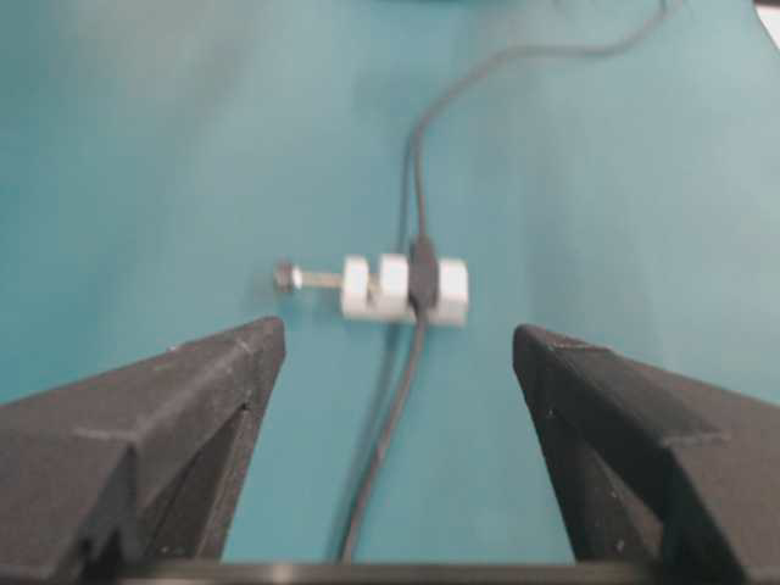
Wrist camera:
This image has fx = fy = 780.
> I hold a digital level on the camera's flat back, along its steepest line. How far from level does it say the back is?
roughly 43 degrees
